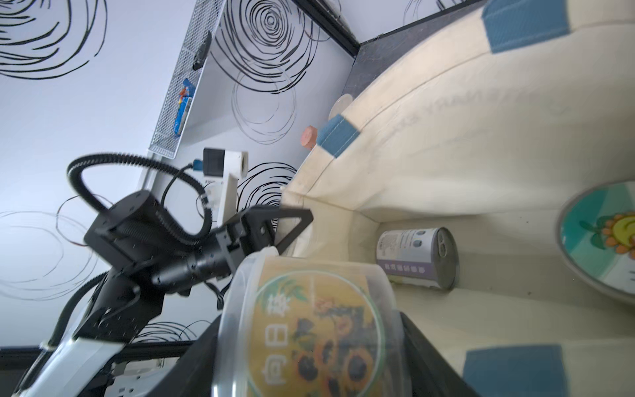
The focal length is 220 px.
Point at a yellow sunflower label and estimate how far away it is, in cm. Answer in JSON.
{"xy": [316, 342], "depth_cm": 6.7}
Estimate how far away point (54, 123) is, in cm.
44.5
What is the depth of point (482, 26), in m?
0.13
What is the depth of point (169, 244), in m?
0.25
